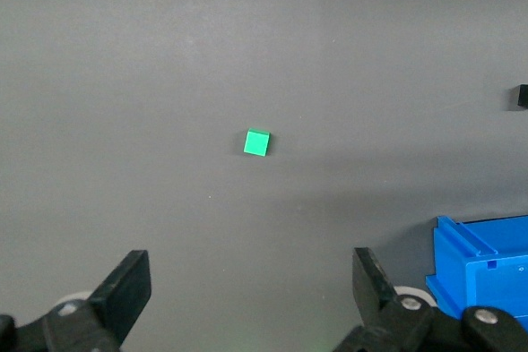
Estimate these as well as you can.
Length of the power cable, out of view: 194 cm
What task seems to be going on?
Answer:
The robot seems to be about to pick up the green cube, perhaps to put it in the blue bin.
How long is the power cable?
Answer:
194 cm
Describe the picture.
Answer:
A black gripper is over a plain grey surface with a small green cube near the middle, part of a blue plastic bin at the right, and a small black object at the right edge.
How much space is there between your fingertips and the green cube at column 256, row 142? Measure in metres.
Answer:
approx 0.427 meters
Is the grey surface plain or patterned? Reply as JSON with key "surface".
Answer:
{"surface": "plain"}
